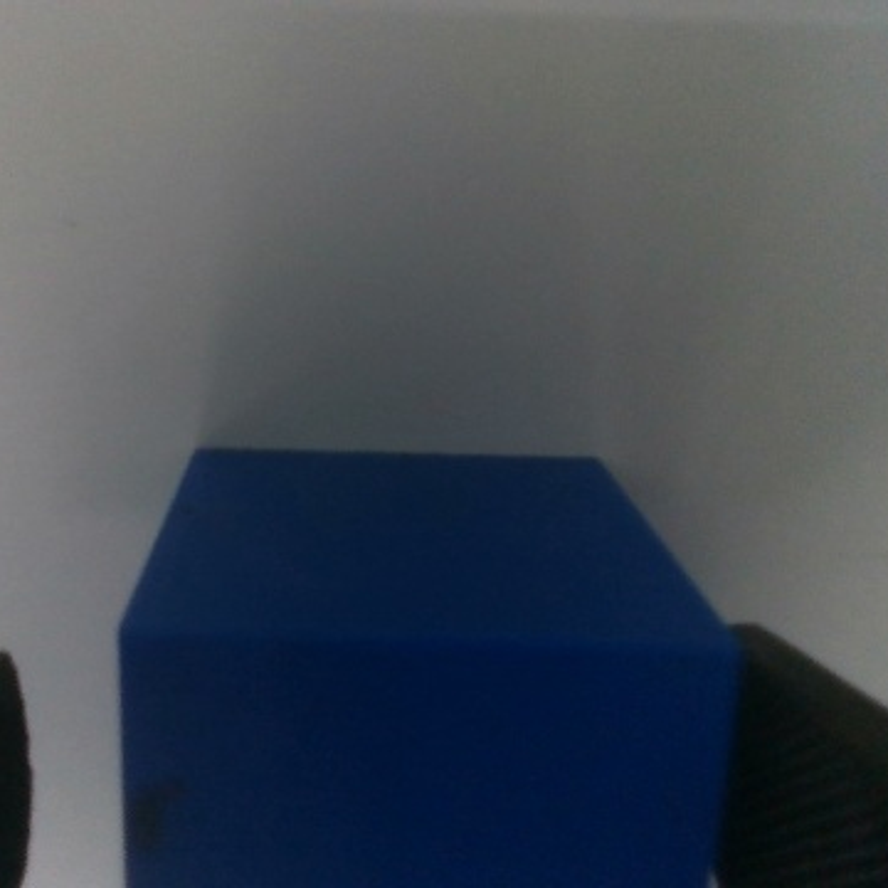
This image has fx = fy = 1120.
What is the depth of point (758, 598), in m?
0.157
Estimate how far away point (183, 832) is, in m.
0.106
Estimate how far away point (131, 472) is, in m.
0.152
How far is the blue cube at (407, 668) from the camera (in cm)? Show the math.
Physical size ≈ 5.7 cm
Opposite edges: (122, 668), (736, 668)
Apparent size = 736 - 122 = 614 px
Depth = focal length * physical size / apparent size = 1120 * 5.7 / 614 = 10.4 cm
